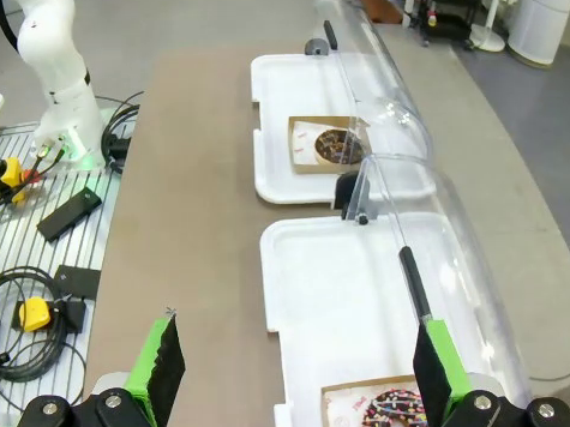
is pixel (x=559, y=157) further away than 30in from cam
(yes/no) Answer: Yes
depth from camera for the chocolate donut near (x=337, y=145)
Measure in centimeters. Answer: It's about 76.0cm away.
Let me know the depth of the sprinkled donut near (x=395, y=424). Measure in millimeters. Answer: I'd estimate 454mm.
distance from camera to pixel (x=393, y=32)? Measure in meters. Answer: 2.893m or so.
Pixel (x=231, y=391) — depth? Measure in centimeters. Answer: It's roughly 51.6cm from the lens.
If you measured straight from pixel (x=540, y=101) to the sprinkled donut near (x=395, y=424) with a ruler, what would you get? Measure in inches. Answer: It's about 107.7in.
